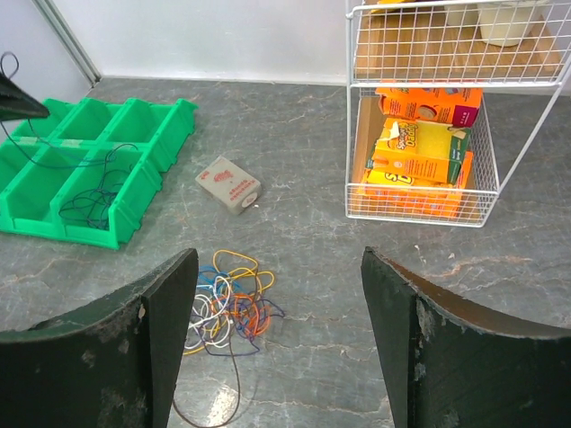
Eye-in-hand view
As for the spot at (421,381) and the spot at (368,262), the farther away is the spot at (368,262).
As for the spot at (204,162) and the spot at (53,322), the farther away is the spot at (204,162).
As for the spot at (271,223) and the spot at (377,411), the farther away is the spot at (271,223).
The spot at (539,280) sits 45.4 cm from the camera.
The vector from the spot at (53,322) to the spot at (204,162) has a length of 63.8 cm.
